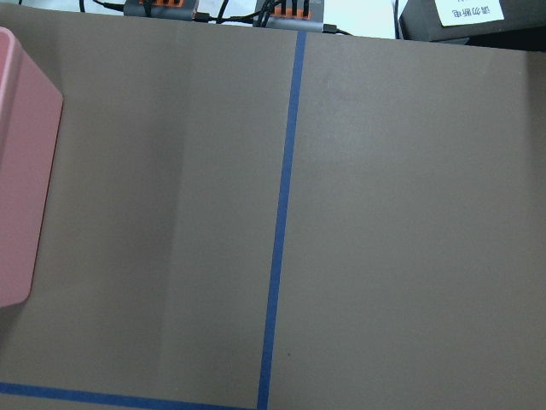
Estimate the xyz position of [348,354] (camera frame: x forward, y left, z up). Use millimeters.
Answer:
(381, -72, -145)

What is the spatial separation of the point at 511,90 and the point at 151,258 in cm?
42.5

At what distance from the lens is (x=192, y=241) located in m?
0.399

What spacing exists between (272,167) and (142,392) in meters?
0.252

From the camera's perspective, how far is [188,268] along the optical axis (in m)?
0.394

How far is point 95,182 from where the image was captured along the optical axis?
410mm

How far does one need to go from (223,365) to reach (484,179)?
1.070 feet

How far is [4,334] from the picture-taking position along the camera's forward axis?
1.250 ft

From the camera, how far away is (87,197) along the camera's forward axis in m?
0.407

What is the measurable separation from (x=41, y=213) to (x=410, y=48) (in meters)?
0.431

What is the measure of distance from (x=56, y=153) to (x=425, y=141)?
15.37 inches

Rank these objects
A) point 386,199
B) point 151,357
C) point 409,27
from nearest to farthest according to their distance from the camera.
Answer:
1. point 151,357
2. point 386,199
3. point 409,27

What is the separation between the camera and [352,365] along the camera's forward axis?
380mm

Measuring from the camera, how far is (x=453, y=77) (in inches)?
17.13

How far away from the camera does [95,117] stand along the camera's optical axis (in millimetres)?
423

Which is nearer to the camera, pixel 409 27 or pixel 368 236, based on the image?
pixel 368 236

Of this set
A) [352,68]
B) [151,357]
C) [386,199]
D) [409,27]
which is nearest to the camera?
[151,357]

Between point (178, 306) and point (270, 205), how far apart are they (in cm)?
13.5

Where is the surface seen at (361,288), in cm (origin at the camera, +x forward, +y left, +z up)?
(39.3, -8.7, -8.4)

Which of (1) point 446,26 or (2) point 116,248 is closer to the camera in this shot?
(2) point 116,248

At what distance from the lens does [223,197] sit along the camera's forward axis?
1.339 ft

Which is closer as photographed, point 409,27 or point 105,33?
point 105,33

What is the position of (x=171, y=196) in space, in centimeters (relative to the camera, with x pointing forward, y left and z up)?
(40.8, 10.6, 0.7)
